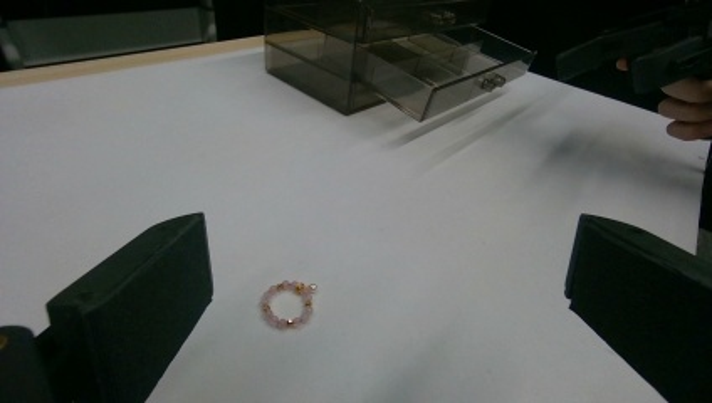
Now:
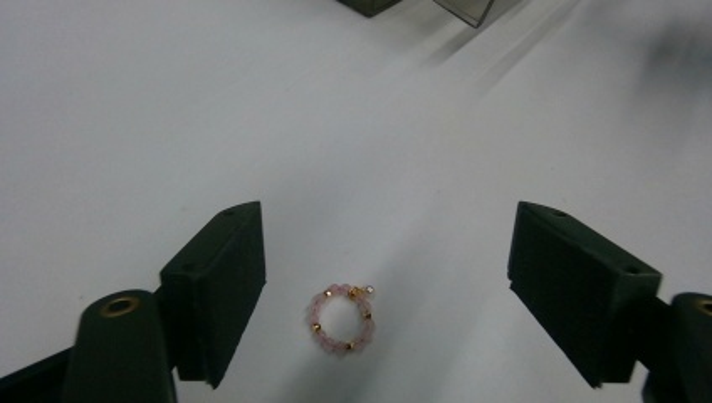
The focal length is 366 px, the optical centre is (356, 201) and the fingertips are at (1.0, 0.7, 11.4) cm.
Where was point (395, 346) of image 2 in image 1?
[329, 328]
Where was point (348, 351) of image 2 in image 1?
[289, 327]
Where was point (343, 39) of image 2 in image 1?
[324, 127]
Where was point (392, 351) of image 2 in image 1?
[326, 331]
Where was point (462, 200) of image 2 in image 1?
[401, 236]
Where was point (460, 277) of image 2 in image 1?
[393, 287]
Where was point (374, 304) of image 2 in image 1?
[316, 298]
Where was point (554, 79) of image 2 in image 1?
[485, 164]
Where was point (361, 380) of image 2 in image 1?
[299, 350]
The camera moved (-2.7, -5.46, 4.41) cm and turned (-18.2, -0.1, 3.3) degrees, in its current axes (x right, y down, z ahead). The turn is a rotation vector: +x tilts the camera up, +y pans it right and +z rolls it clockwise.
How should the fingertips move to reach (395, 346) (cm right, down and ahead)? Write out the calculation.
Match in image 1: (329, 328)
Lens distortion: small
With the camera's turn undone = (329, 328) rotated by (18.2, 0.1, -3.3) degrees = (335, 208)
Parallax in y = 208 - 346 = -138 px
Pixels from centre = 208 - 201 = 7 px
Depth = (focal length · move down - pixels from centre · move ahead) / parallax = (366 · (-5.46) - 7 · 4.41) / (-138) = (-1998.36 - 30.87) / (-138) = -2029.23 / (-138) = 14.7 cm
Right of the camera = (x - centre x) · depth / focal length = (395 - 356) · 14.7 / 366 = 1.6 cm
Down from the camera = (y - centre y) · depth / focal length = (346 - 201) · 14.7 / 366 = 5.8 cm
Offset = (right, down, depth) - fingertips = (1.6, 5.8, 14.7) - (1.0, 0.7, 11.4) = (0.6, 5.1, 3.3) cm
Between the fingers? no
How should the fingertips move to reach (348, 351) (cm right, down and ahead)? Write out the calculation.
Match in image 1: (289, 327)
Lens distortion: small
With the camera's turn undone = (289, 327) rotated by (18.2, 0.1, -3.3) degrees = (297, 209)
Parallax in y = 209 - 351 = -142 px
Pixels from centre = 209 - 201 = 8 px
Depth = (focal length · move down - pixels from centre · move ahead) / parallax = (366 · (-5.46) - 8 · 4.41) / (-142) = (-1998.36 - 35.28) / (-142) = -2033.64 / (-142) = 14.3 cm
Right of the camera = (x - centre x) · depth / focal length = (348 - 356) · 14.3 / 366 = -0.3 cm
Down from the camera = (y - centre y) · depth / focal length = (351 - 201) · 14.3 / 366 = 5.9 cm
Offset = (right, down, depth) - fingertips = (-0.3, 5.9, 14.3) - (1.0, 0.7, 11.4) = (-1.3, 5.2, 2.9) cm
Between the fingers? no
